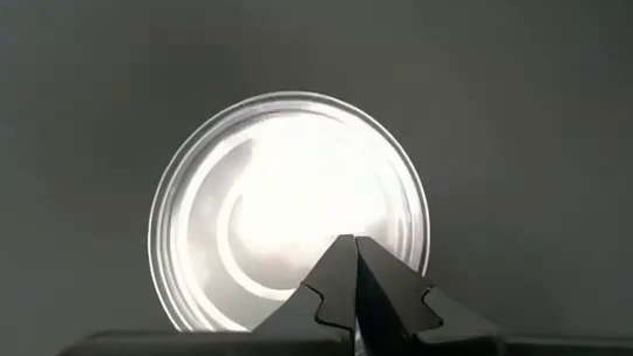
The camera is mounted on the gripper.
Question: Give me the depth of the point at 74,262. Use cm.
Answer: 15.5 centimeters

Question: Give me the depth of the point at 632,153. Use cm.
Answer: 12.8 centimeters

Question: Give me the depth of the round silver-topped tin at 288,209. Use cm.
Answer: 13.2 centimeters

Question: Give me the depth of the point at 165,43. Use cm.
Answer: 16.8 centimeters

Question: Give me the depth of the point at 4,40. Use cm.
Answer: 18.3 centimeters

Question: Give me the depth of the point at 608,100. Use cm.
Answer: 13.3 centimeters

